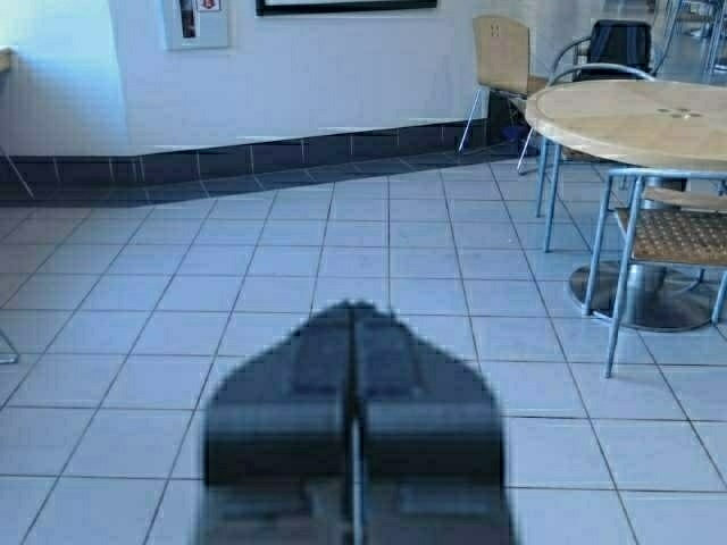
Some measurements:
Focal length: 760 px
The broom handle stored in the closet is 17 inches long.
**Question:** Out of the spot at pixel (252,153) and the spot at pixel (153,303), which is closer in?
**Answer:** spot at pixel (153,303)

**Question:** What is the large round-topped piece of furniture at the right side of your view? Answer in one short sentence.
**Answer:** It is a table.

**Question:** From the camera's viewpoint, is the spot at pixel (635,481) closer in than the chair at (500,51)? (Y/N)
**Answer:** Y

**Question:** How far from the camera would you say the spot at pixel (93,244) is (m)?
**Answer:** 2.92

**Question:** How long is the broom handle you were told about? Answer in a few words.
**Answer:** 17 inches long

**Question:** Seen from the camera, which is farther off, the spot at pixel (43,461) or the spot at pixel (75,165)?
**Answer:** spot at pixel (75,165)

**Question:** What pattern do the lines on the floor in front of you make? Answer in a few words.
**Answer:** A grid of tiles

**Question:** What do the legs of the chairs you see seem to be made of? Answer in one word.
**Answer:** Metal

